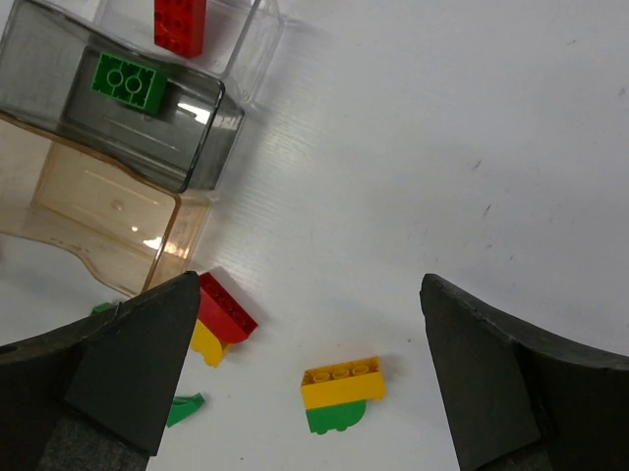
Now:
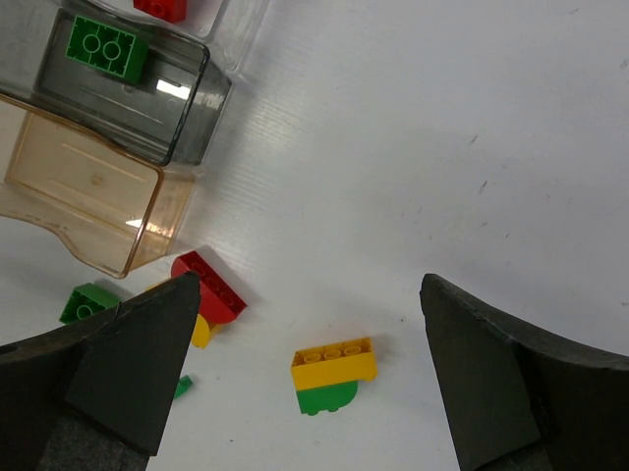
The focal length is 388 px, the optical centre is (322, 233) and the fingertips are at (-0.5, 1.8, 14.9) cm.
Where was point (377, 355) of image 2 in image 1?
[385, 375]
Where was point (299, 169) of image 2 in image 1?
[308, 193]
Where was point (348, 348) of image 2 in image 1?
[356, 368]
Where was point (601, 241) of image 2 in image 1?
[606, 261]
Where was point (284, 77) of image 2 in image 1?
[294, 106]
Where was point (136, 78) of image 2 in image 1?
[155, 109]
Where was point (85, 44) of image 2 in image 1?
[108, 79]
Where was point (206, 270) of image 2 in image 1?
[219, 291]
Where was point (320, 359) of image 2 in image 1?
[329, 378]
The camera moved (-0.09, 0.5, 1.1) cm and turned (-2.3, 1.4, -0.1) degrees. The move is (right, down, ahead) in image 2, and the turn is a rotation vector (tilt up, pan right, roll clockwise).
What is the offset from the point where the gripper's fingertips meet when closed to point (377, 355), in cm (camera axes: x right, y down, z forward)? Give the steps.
Same point in image 1: (385, 375)
Lens distortion: small
With the camera's turn undone = (385, 375) rotated by (2.3, -1.4, 0.1) degrees = (374, 357)
Disparity in x = 374 - 377 = -3 px, too small to triangulate
Estimated depth ≈ 31.7 cm
Right of the camera = (x - centre x) × depth / focal length = (377 - 322) × 31.7 / 388 = 4.5 cm
Down from the camera = (y - centre y) × depth / focal length = (355 - 233) × 31.7 / 388 = 10.0 cm
From the fingertips = (right, down, depth) - fingertips = (4.5, 10.0, 31.7) - (-0.5, 1.8, 14.9) = (5.0, 8.2, 16.8) cm
Would the fingertips close on that exact spot? no
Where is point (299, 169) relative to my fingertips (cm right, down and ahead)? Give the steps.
Same point in image 1: (308, 193)
Lens distortion: small
With the camera's turn undone = (308, 193) rotated by (2.3, -1.4, 0.1) degrees = (298, 177)
Disparity in y = 177 - 169 = 8 px, too small to triangulate
Estimated depth ≈ 30.5 cm
Right of the camera = (x - centre x) × depth / focal length = (299 - 322) × 30.5 / 388 = -1.8 cm
Down from the camera = (y - centre y) × depth / focal length = (169 - 233) × 30.5 / 388 = -5.0 cm
From the fingertips = (right, down, depth) - fingertips = (-1.8, -5.0, 30.5) - (-0.5, 1.8, 14.9) = (-1.3, -6.8, 15.6) cm
Would the fingertips close on that exact spot? no
